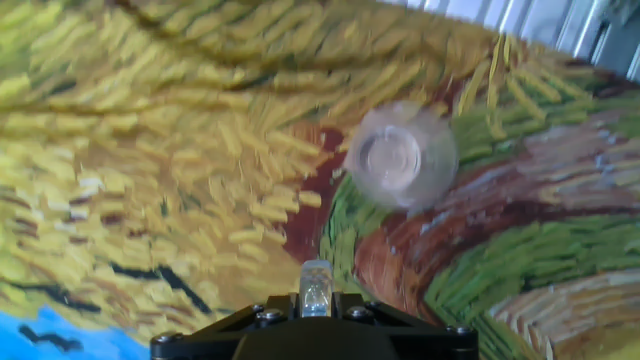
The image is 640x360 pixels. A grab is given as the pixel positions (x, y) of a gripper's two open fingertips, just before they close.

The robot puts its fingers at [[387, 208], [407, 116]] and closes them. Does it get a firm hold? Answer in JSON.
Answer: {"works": true}

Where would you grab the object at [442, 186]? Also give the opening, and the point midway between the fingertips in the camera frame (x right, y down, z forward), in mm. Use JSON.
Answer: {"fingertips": [[399, 212], [411, 116]], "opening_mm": 90, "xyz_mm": [77, -11, 423]}

